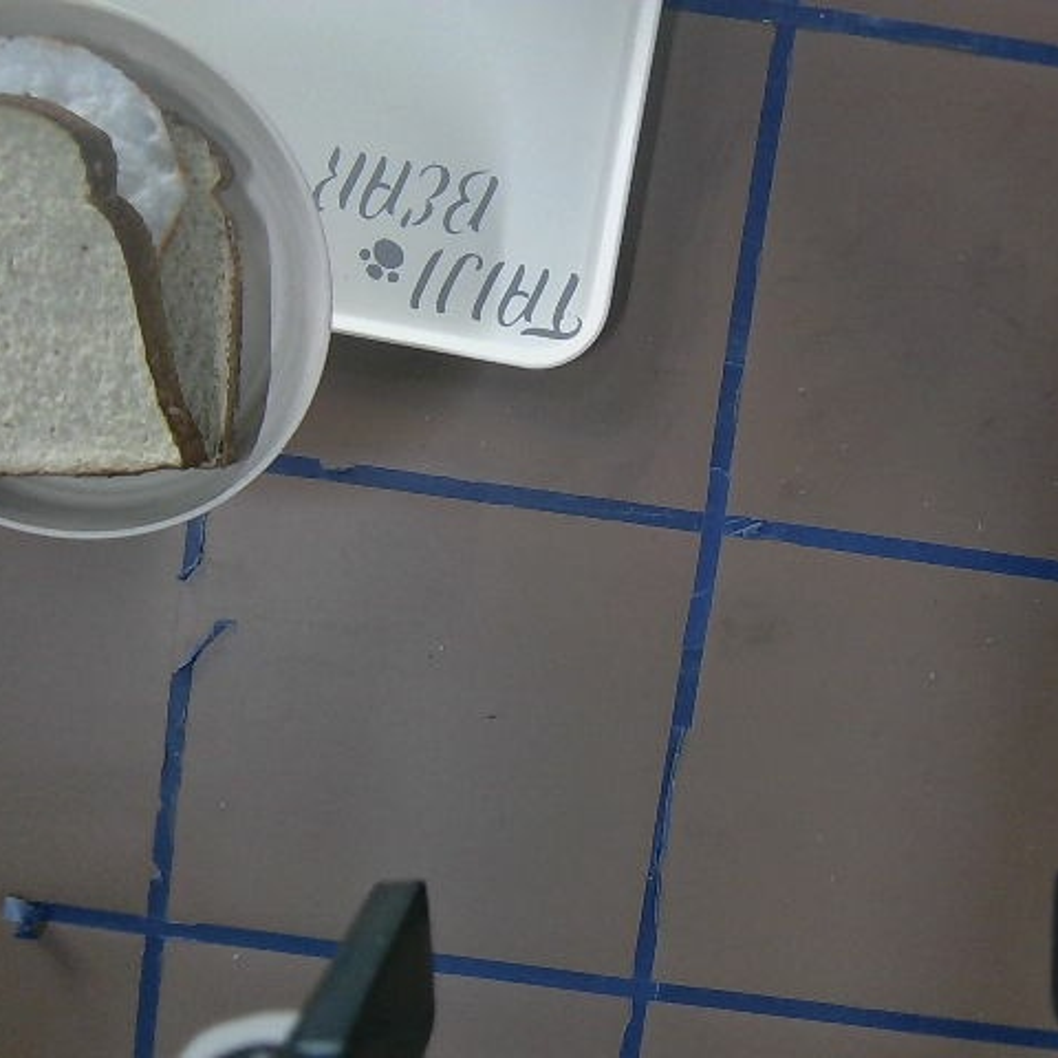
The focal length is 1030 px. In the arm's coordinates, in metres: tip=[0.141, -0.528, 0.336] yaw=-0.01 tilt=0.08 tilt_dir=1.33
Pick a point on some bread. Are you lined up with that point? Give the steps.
Bread: pixel (65, 384)
Where the gripper would land: (674, 625)
Offset right in the image: about -0.205 m
Offset up in the image: about 0.105 m
Image right, in the arm's axes = (cos(yaw), sin(yaw)) = (cos(-0.01), sin(-0.01)) = (1.000, -0.010)
Image up, in the arm's axes = (-sin(yaw), cos(yaw)) = (0.010, 1.000)
Move = offset right * image right + offset up * image up = -0.205 * (1.000, -0.010) + 0.105 * (0.010, 1.000) = (-0.204, 0.107) m
New position = tip + move = (0.141, -0.528) + (-0.204, 0.107) = (-0.063, -0.421) m
Length of the move = sqrt((-0.204)^2 + 0.107^2) = 0.230 m
Lined up (within 0.02 m)? 0.230 >= 0.02, so no
